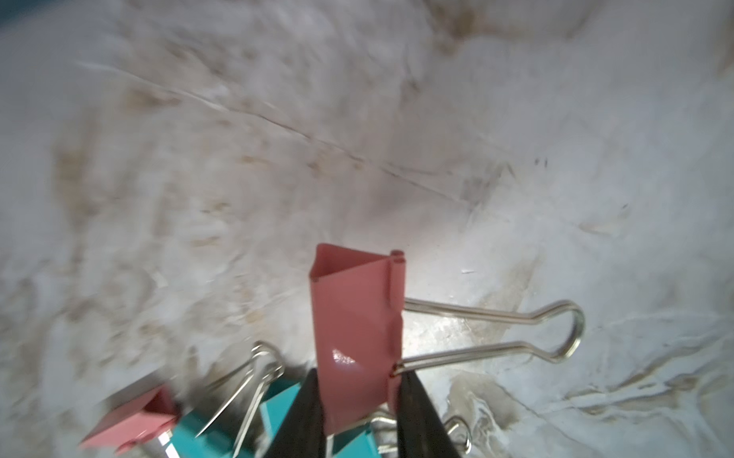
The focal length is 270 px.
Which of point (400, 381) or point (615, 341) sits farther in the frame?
point (615, 341)

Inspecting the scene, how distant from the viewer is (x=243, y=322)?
6.38 inches

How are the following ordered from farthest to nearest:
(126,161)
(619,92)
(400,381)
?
(126,161) > (619,92) > (400,381)

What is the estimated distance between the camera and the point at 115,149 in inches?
5.99

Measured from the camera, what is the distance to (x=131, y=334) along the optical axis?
169 mm

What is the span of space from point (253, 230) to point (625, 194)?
0.198 metres

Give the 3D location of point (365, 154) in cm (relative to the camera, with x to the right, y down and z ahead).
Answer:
(-0.1, -3.7, 14.3)

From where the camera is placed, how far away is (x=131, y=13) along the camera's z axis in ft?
0.462

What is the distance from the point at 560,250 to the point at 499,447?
11.6cm

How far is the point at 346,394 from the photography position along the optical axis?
0.081 m

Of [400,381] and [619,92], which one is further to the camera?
[619,92]

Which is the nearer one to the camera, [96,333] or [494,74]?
[494,74]

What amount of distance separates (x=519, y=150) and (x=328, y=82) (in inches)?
4.07

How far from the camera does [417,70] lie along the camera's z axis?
13.6cm

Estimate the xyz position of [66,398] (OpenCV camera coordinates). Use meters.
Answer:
(-0.206, 0.109, 0.180)

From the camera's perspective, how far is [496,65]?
5.24 inches

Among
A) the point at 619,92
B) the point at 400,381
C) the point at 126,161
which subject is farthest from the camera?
the point at 126,161

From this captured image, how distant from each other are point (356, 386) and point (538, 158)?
13.2 centimetres

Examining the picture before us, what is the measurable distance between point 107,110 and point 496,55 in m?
0.212

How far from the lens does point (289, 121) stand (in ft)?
0.471

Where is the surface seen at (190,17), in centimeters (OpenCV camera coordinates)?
(-9.3, -10.4, 13.9)

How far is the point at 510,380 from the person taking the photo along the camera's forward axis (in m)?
0.156

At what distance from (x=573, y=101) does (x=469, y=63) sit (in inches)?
2.14
